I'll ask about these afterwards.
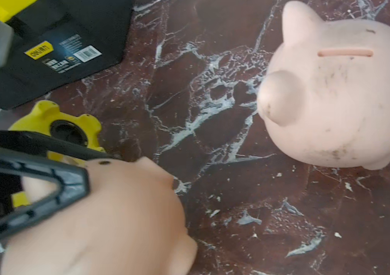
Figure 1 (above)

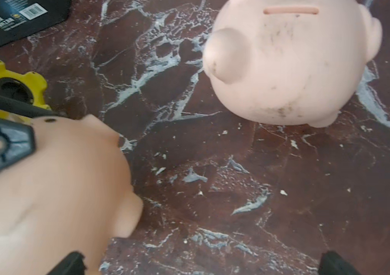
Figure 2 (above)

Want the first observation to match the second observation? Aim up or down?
down
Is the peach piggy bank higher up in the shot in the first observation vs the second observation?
no
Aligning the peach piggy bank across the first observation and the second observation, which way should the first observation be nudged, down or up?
up
